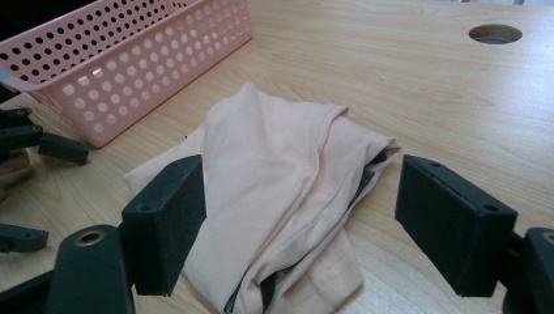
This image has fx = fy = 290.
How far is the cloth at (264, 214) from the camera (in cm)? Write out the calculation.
Physical size ~ 15.6 cm
Endpoints: (187, 276), (370, 131)
Size in the image = sqrt((370 - 187)**2 + (276 - 131)**2) = 233 px
Depth = focal length * physical size / size in the image = 290 * 15.6 / 233 = 19.4 cm
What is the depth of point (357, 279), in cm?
16.0
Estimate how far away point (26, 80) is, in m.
0.386
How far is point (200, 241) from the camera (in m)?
0.172
